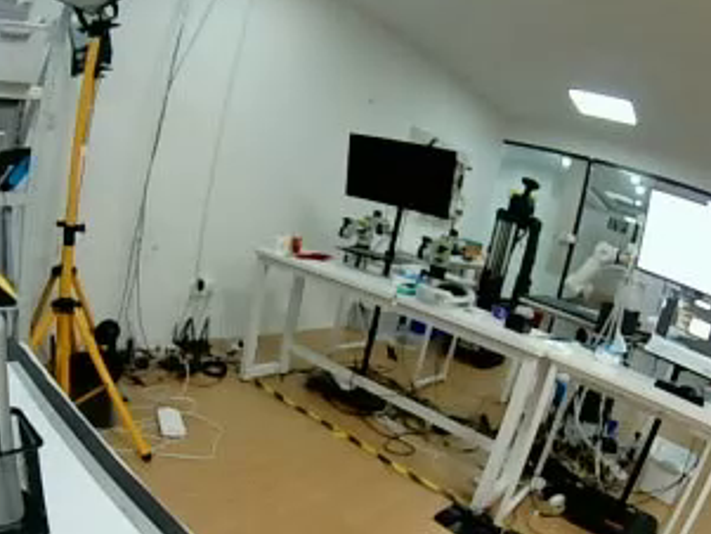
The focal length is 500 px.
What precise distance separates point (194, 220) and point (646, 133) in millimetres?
4341

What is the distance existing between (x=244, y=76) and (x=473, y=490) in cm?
268.6

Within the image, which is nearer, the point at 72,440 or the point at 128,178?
the point at 72,440

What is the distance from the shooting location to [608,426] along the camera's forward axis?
2.65 metres

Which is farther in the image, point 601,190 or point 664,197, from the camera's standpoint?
point 601,190

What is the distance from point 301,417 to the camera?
7.888 feet

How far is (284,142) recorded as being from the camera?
10.953 ft

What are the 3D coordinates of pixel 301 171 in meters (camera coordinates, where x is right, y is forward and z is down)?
(-0.376, 3.498, -0.689)

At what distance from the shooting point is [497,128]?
18.877 ft

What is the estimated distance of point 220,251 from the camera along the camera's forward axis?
310.1 cm

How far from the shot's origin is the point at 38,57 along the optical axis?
1.43 m

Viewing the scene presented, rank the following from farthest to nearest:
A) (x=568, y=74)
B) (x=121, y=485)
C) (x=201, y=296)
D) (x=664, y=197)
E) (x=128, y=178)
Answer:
(x=568, y=74) > (x=201, y=296) > (x=128, y=178) > (x=664, y=197) > (x=121, y=485)

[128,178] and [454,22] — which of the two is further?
[454,22]

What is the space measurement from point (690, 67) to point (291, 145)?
9.254ft

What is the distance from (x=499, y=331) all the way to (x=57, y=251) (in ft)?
6.94

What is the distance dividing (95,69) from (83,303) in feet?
3.15

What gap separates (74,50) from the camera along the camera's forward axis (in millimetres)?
1889

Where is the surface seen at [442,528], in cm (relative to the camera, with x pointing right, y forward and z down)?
(34.6, 168.2, 97.4)

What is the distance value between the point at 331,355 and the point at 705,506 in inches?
107.25

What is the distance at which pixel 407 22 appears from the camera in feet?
12.06

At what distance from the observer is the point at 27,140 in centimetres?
172.8

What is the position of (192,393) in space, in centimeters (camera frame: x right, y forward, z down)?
(-84.0, 240.1, 62.9)

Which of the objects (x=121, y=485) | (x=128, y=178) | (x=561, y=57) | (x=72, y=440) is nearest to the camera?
(x=121, y=485)
